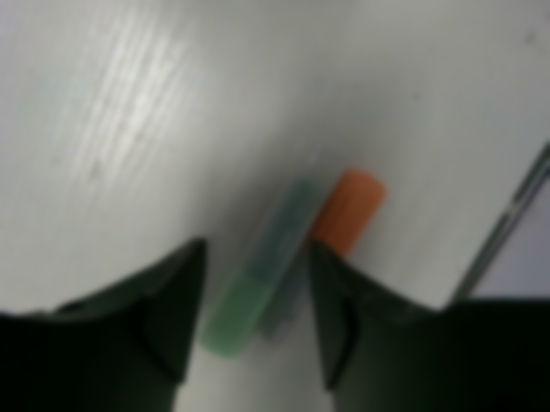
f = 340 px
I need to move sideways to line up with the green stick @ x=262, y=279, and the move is 0.2 cm right.
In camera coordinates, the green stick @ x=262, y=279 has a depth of 17.5 cm.
